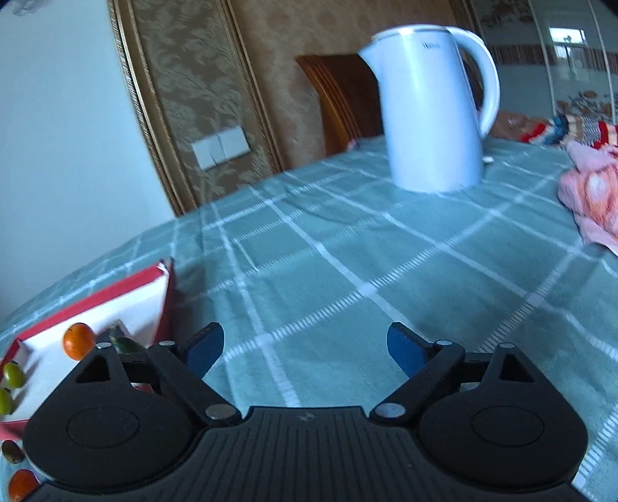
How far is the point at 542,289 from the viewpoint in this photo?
16.1cm

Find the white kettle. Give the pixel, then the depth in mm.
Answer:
[428, 108], 308 mm

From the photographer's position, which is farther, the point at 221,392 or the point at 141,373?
the point at 221,392

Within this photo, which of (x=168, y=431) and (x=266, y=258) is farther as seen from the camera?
(x=266, y=258)

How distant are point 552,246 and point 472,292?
0.358ft

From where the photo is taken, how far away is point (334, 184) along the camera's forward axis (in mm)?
481

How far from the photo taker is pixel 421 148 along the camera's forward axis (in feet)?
1.100

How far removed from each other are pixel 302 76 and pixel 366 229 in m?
0.946

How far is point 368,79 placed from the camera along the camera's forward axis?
1.058 meters

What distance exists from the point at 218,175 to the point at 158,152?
0.204 metres

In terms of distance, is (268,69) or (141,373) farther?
(268,69)

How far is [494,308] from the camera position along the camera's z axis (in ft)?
0.549

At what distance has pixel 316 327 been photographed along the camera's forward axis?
20.7 centimetres

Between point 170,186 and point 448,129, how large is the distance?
0.719 m

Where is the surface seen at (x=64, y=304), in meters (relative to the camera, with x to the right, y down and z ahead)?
(-0.440, 0.086, 0.386)

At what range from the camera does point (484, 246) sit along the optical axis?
22.7 cm

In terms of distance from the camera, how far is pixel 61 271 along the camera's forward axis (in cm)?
66.7

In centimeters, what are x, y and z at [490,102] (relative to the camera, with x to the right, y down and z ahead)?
(27.5, -23.0, 32.1)
